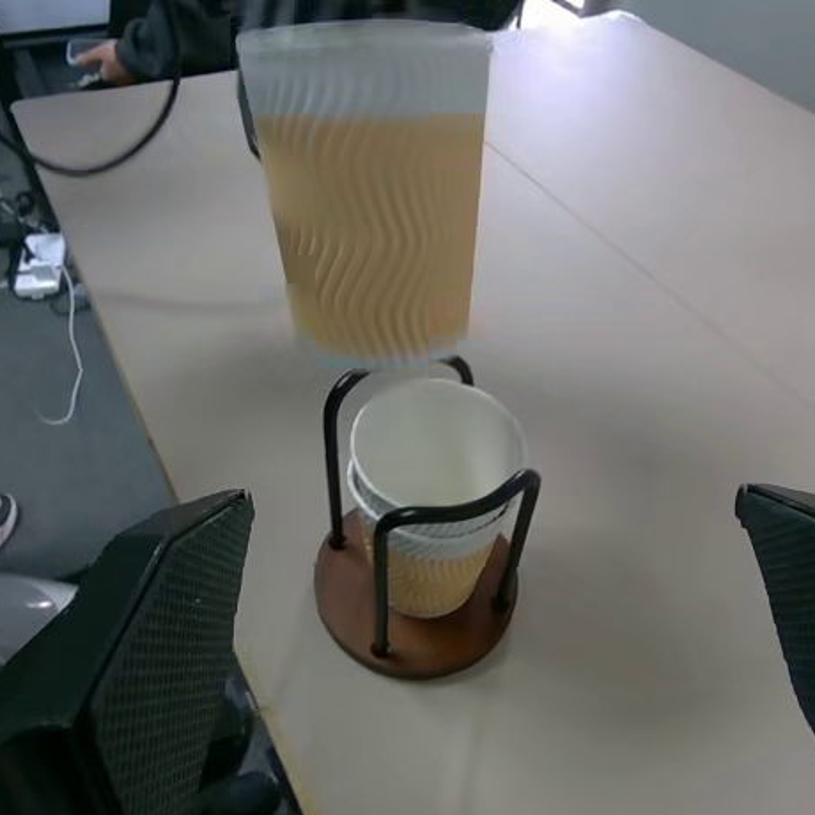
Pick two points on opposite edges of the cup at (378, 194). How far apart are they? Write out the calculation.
Actual size ≈ 6.1 cm
Endpoints: (270, 194), (479, 194)
Size in pixels = 479 − 270 = 209 px
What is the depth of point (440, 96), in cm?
18.5
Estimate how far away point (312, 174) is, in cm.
19.6
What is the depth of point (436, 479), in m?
0.312
